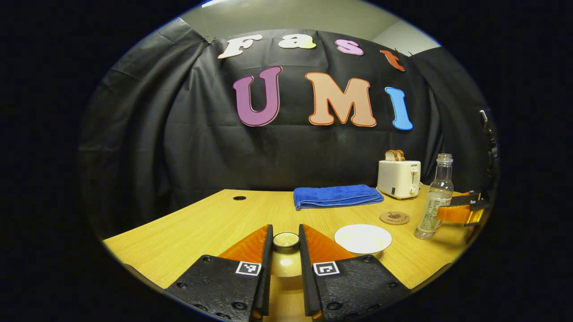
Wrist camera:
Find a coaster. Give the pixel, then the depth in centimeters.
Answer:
(394,218), 26 centimetres
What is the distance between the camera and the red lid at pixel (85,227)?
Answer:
Not in frame.
